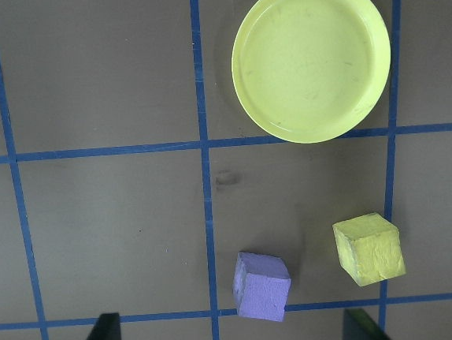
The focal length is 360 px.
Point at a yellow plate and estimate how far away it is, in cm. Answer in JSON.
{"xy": [310, 66], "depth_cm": 43.3}
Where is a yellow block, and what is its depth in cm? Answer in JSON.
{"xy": [369, 248], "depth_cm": 42.6}
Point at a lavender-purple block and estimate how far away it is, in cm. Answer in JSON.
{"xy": [262, 286], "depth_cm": 43.1}
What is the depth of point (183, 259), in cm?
49.1
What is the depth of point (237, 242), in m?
0.486
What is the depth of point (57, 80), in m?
0.437
